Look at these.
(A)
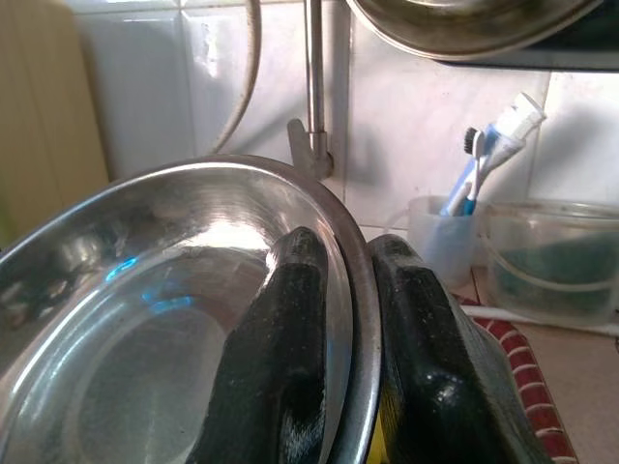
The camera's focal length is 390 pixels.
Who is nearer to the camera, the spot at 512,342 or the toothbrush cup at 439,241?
the spot at 512,342

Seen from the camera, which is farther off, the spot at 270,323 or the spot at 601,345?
the spot at 601,345

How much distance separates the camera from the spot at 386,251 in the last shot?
approximately 0.090 m

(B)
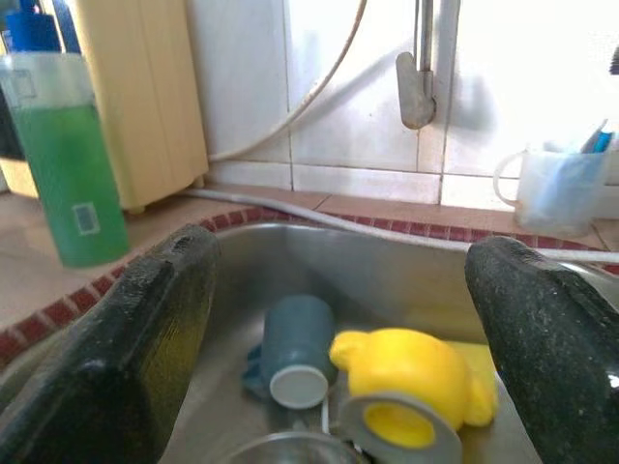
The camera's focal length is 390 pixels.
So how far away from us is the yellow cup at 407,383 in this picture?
approximately 0.301 m

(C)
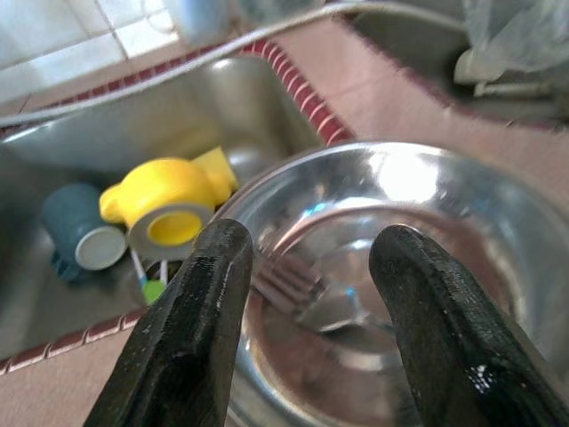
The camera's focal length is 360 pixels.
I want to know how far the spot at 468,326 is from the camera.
approximately 0.062 m

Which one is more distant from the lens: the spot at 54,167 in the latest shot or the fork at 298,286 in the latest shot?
the spot at 54,167 in the latest shot

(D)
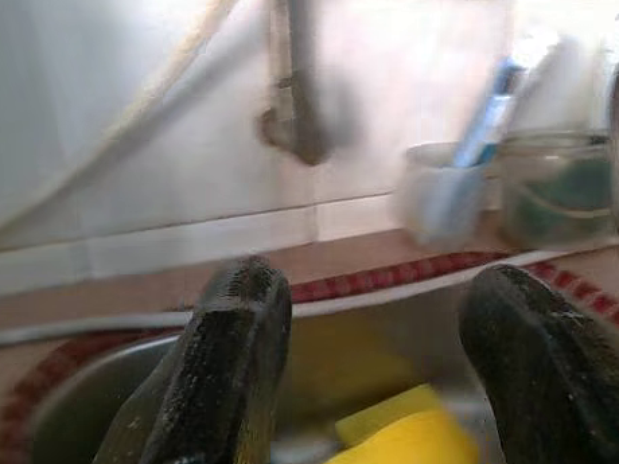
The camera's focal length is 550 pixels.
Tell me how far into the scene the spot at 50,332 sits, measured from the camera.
approximately 0.366 m

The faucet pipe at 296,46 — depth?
approximately 0.416 m

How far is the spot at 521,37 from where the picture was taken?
approximately 0.481 m

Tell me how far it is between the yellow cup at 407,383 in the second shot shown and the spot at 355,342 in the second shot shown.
approximately 0.059 m

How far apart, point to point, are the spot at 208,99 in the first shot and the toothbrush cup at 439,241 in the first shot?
approximately 0.306 m

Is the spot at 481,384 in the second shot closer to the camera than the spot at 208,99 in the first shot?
yes

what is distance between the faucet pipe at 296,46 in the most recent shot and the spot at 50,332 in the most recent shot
approximately 0.269 m

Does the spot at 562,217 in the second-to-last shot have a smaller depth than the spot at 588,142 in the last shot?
yes

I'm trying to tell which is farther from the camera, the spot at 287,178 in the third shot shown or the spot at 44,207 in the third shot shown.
the spot at 44,207 in the third shot shown

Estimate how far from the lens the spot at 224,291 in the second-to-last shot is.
approximately 0.071 m

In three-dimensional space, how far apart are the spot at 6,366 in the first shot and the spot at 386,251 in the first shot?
approximately 0.158 m

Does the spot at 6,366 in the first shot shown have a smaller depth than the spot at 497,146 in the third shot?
yes

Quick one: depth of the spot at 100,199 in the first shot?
approximately 0.165 m

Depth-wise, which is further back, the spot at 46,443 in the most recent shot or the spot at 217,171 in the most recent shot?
the spot at 217,171 in the most recent shot

